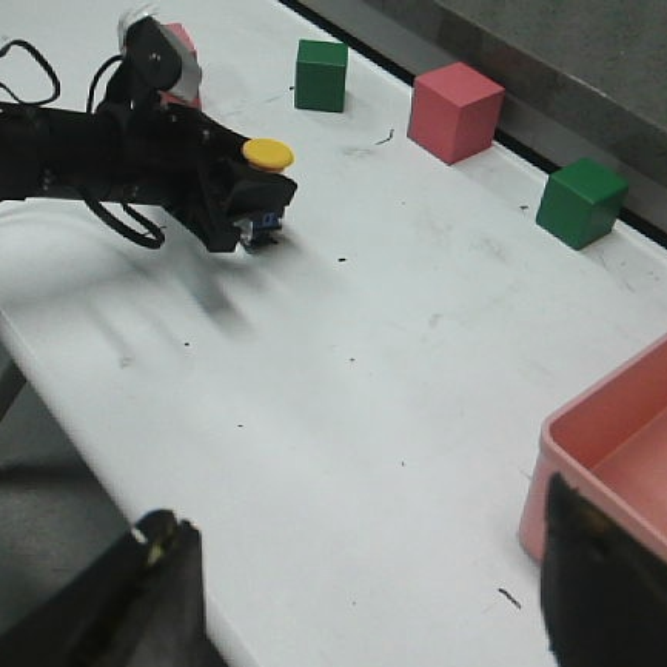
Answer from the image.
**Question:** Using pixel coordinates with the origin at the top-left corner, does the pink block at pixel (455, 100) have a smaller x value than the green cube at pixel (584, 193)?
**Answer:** yes

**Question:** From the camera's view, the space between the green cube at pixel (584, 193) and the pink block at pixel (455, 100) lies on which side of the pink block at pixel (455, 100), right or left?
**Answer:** right

